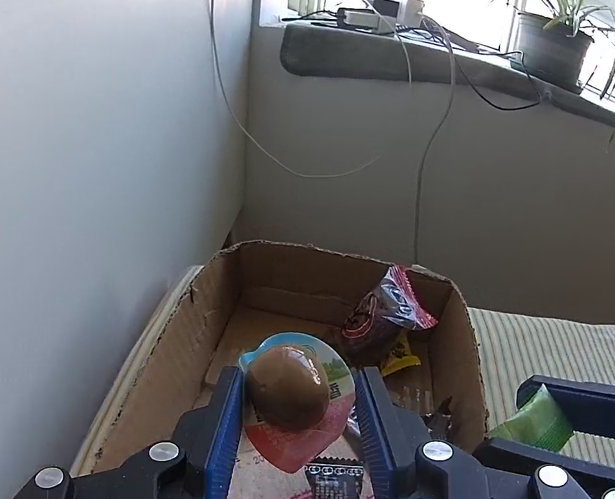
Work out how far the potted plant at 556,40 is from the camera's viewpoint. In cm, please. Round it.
48
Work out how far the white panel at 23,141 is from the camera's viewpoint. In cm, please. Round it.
14
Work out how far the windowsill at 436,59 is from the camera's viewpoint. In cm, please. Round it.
51
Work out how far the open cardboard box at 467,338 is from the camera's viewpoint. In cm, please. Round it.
22
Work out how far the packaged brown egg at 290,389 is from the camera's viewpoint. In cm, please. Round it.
11
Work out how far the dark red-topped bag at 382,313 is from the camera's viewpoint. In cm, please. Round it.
23
